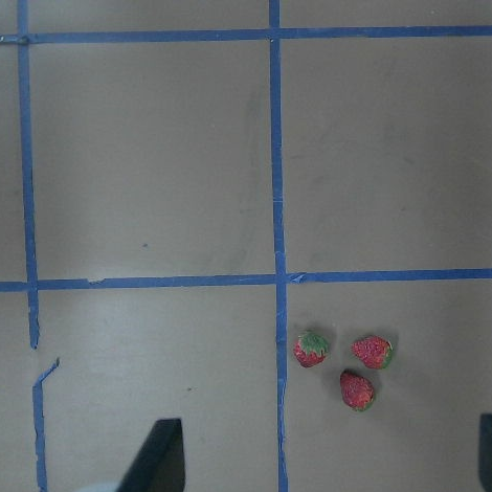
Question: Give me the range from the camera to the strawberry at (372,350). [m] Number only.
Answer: 0.463

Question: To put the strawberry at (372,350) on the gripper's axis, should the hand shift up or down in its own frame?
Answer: down

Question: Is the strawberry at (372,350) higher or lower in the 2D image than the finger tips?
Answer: higher

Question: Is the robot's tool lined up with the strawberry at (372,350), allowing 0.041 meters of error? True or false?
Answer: false

